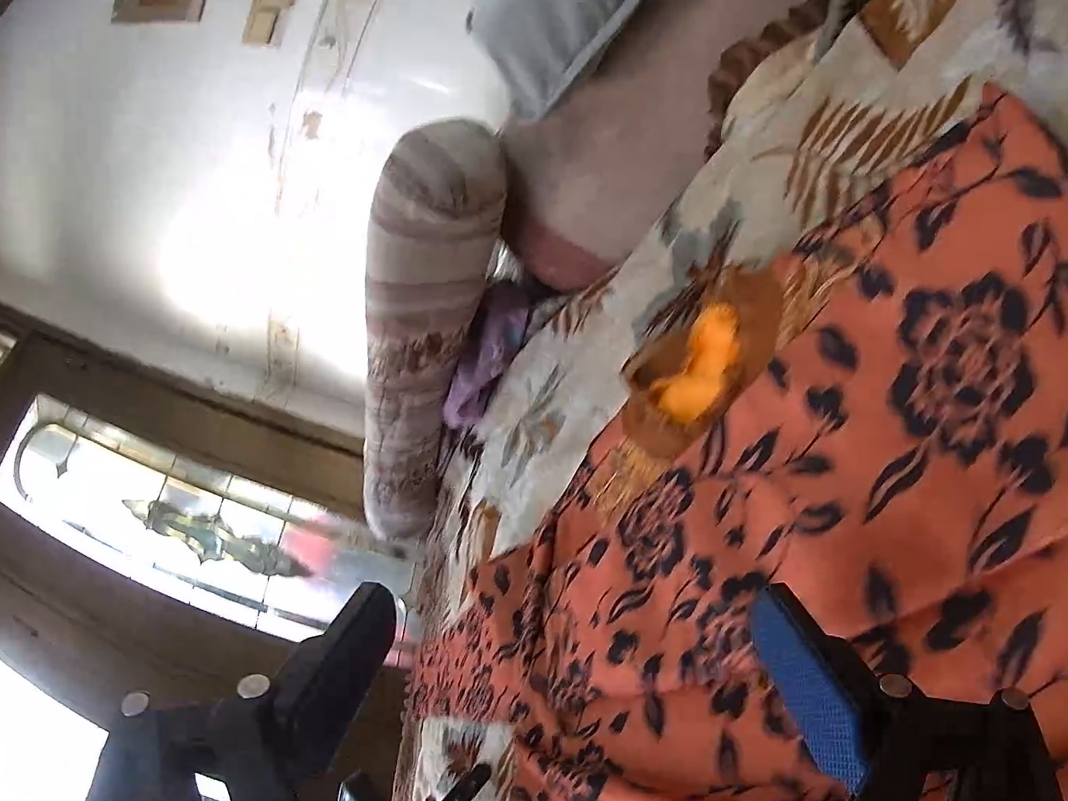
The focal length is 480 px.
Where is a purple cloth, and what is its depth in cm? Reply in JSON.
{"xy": [497, 335], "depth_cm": 61.8}
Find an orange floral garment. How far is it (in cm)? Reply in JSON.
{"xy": [954, 461], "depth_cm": 13.2}
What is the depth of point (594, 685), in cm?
27.9
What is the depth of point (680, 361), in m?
0.317
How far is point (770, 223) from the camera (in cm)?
29.0
